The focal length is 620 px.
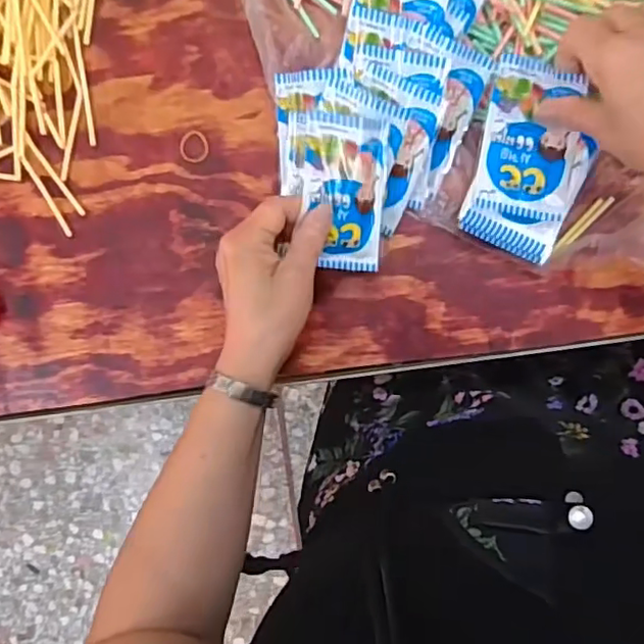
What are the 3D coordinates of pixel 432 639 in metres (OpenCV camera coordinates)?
(0.042, 0.120, 0.223)

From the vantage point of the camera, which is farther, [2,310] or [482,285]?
[2,310]

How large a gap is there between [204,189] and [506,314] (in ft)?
0.834

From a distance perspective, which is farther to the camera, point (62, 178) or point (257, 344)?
point (62, 178)

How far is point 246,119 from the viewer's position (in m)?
0.498

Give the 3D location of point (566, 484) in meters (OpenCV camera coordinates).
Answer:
(0.144, 0.095, 0.346)

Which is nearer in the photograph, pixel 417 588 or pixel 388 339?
pixel 417 588

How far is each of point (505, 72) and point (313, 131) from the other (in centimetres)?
14.1

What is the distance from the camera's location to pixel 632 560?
0.259 metres

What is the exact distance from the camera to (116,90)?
1.637 feet

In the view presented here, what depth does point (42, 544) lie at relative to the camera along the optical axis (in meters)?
1.211

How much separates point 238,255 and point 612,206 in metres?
0.275

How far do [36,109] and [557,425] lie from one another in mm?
451

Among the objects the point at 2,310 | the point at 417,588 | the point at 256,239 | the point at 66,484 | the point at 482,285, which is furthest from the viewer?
the point at 66,484

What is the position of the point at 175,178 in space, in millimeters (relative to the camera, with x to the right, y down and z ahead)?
(-111, -110, 497)

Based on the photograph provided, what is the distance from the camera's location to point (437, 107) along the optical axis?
43.3 centimetres

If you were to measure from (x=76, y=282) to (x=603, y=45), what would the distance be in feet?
1.351

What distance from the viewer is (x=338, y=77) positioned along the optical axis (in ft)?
1.469

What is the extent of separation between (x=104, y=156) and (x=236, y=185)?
0.106 metres

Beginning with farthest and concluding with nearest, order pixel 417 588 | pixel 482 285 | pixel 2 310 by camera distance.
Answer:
pixel 2 310
pixel 482 285
pixel 417 588

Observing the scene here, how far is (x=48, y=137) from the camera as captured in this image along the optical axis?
501mm

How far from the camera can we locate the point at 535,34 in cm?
43.0

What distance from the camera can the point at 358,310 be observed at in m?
0.481
